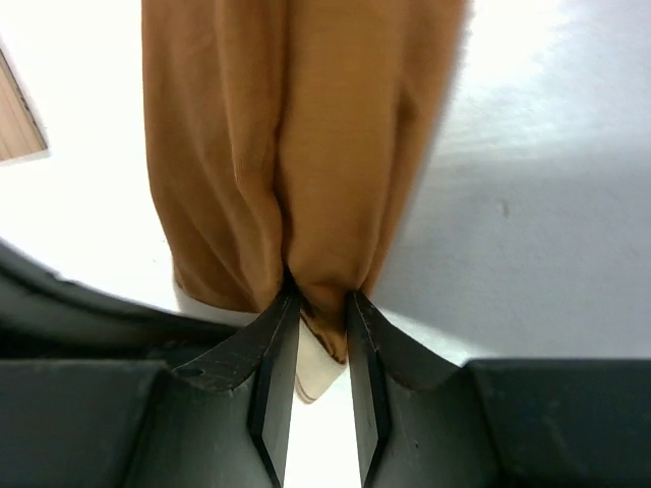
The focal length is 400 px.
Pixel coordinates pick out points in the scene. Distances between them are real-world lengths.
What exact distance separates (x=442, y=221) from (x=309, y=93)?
2.18 inches

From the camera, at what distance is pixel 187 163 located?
13.9cm

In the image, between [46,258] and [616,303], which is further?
[46,258]

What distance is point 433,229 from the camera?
127 millimetres

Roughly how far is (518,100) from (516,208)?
0.029 meters

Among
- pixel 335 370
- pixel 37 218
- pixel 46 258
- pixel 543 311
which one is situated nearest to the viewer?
pixel 543 311

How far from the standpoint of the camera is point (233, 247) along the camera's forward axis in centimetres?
14.8

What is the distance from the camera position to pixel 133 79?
0.169 meters

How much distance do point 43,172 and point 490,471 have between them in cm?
29.5

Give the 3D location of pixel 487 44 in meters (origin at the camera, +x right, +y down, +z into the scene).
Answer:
(0.040, -0.049, 0.097)

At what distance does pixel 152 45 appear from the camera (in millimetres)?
132

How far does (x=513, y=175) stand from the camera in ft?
0.352

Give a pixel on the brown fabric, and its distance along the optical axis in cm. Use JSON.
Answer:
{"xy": [296, 133], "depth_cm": 12.1}

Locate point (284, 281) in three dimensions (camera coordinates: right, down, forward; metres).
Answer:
(-0.014, 0.014, 0.146)

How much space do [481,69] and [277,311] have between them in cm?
8.5

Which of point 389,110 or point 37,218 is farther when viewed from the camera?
point 37,218

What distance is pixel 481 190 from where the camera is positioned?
0.113 meters

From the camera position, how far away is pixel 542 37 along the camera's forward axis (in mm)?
91
